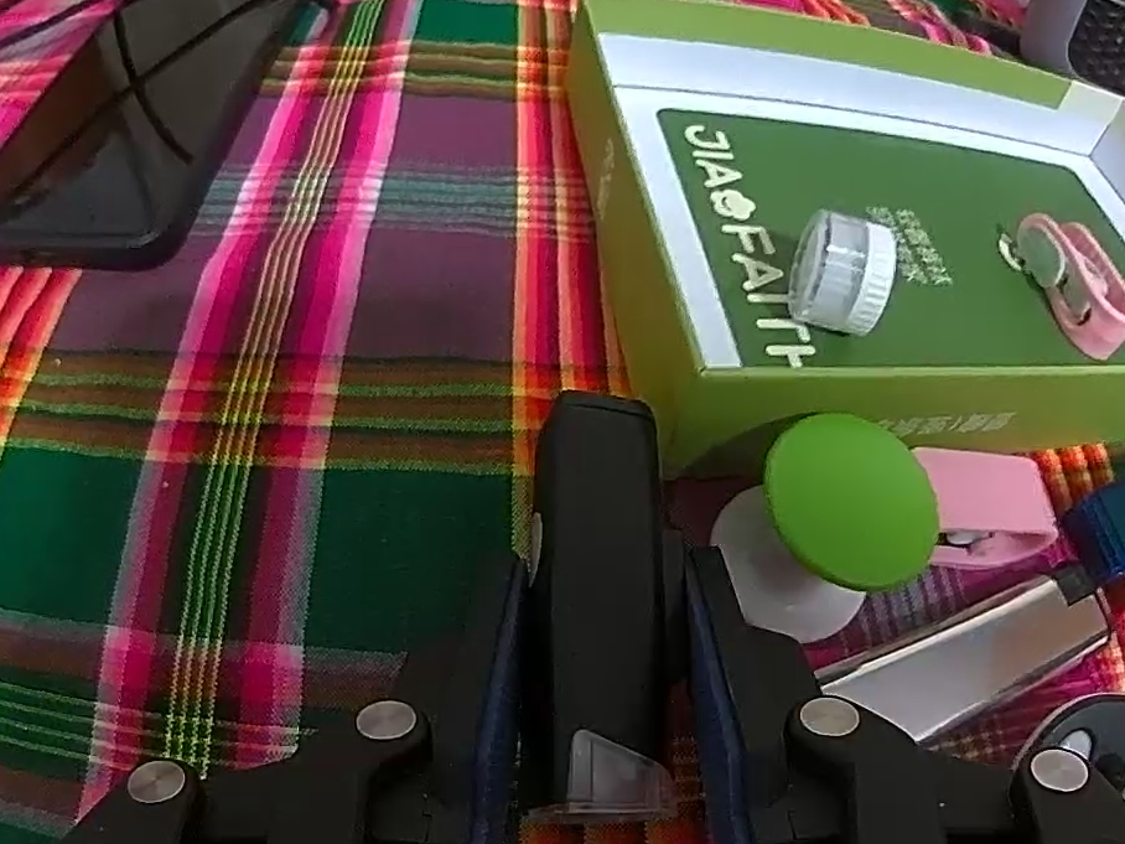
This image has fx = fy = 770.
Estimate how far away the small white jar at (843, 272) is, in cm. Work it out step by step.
Real size ≈ 2.7 cm
Opposite edges: (829, 332), (857, 217)
Size in the image = √((857 − 829)² + (332 − 217)²) = 118 px
Distance from the camera = focal length × real size ÷ size in the image = 770 × 2.7 ÷ 118 = 17.6 cm
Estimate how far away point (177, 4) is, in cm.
22.5
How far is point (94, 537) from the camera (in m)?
0.121
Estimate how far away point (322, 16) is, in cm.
24.4
